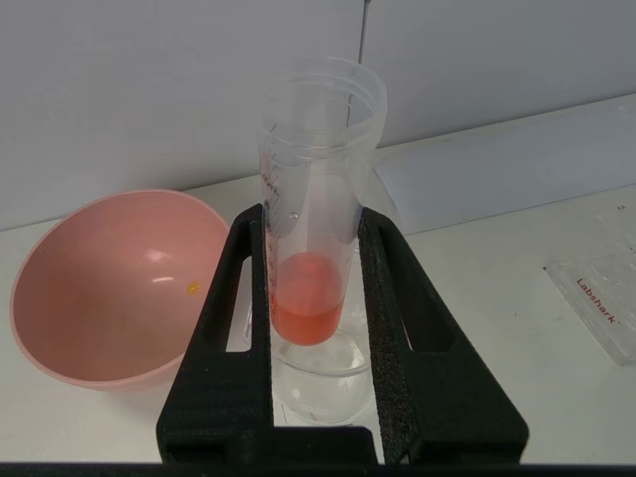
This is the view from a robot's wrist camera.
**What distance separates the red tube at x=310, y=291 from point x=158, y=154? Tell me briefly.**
I get 11.7 inches.

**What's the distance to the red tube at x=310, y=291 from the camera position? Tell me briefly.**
I'd estimate 5.1 inches.

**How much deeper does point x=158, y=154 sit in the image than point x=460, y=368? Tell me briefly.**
Around 11.6 inches deeper.

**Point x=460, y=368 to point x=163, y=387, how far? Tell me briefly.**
Just about 11.0 inches.

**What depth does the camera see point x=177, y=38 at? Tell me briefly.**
It's about 11.8 inches away.

